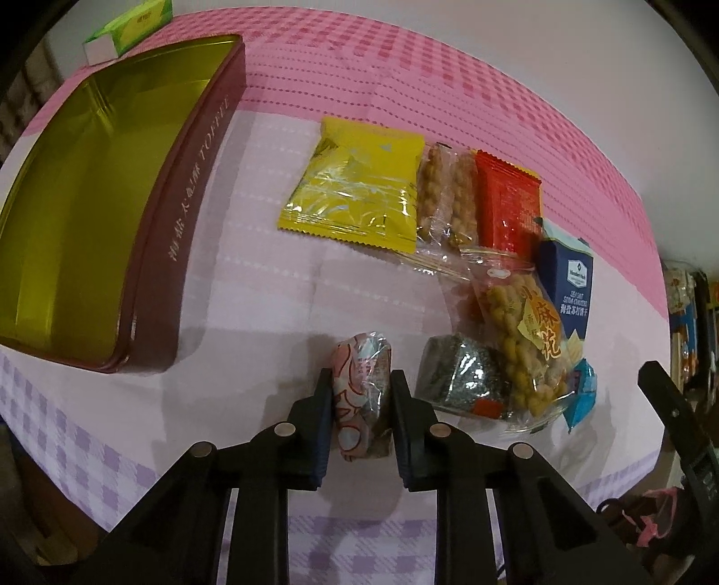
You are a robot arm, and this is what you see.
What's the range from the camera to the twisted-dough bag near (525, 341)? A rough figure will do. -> 11 cm
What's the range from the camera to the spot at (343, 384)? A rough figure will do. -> 10 cm
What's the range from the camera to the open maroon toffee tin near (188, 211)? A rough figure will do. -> 12 cm
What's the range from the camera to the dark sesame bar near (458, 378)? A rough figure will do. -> 12 cm
